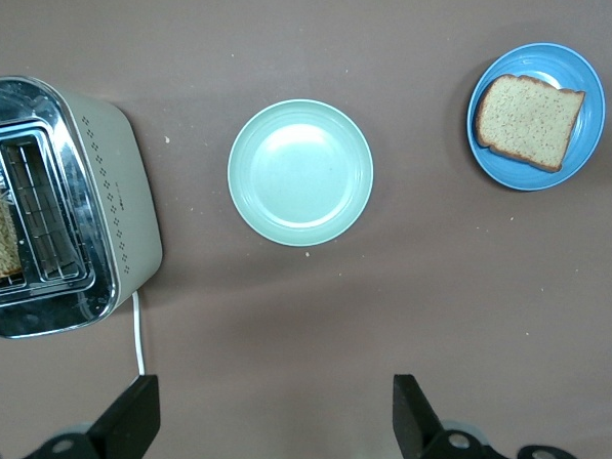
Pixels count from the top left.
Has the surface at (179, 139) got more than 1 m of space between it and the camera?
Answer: nope
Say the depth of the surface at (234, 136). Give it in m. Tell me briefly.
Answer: That's 0.554 m.
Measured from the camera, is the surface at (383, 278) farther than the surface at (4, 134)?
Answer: yep
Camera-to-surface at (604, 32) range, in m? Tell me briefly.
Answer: It's 0.563 m away.
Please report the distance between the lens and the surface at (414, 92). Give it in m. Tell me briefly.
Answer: The camera is 0.560 m from the surface at (414, 92).
